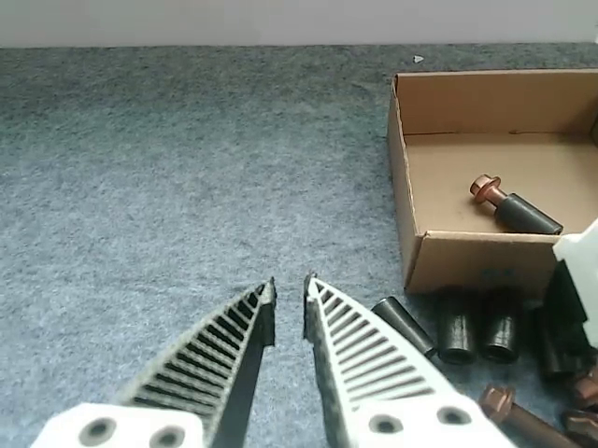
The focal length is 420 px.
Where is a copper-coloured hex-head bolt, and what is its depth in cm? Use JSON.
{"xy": [484, 189], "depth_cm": 26.5}
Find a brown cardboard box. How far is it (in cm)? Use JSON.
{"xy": [518, 126], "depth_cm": 31.9}
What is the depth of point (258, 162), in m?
0.323
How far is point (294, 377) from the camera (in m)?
0.212
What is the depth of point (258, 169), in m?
0.317
